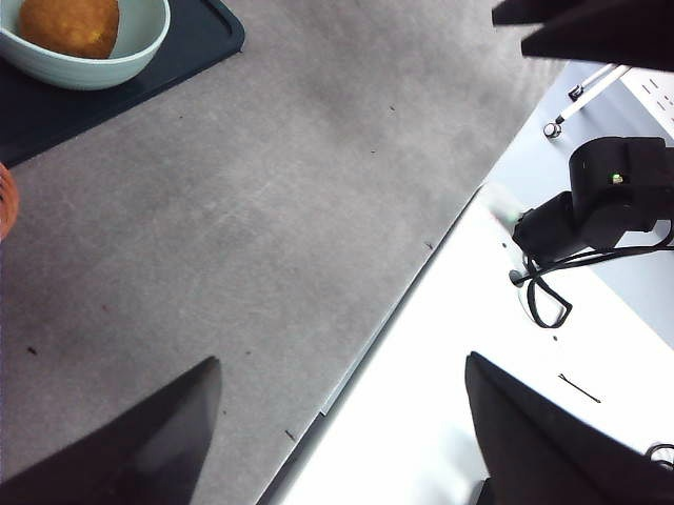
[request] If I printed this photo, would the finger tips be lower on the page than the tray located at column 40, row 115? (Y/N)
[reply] Y
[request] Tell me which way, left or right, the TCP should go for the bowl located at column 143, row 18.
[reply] left
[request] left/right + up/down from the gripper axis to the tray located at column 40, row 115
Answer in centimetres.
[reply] left by 20.2 cm, up by 4.6 cm
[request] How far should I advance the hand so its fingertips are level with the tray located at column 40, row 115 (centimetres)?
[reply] 22.3 cm
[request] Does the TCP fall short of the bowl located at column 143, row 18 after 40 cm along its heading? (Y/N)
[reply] N
